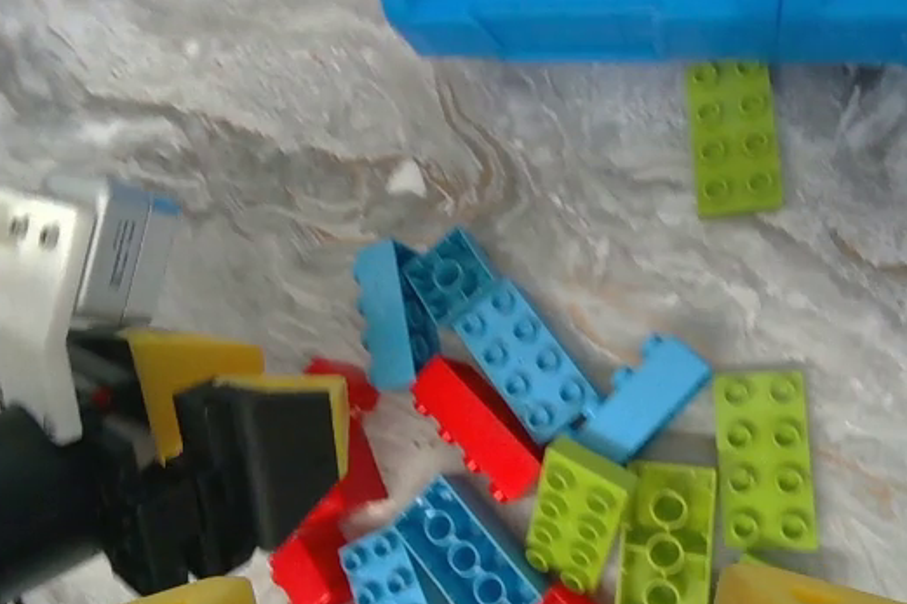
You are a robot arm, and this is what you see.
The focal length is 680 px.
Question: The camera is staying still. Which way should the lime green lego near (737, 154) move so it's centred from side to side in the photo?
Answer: Left

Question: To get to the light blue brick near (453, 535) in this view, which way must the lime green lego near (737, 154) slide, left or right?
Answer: Left

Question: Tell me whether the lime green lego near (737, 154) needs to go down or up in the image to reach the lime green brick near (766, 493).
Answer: Down

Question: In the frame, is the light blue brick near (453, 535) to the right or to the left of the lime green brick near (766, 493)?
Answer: Left

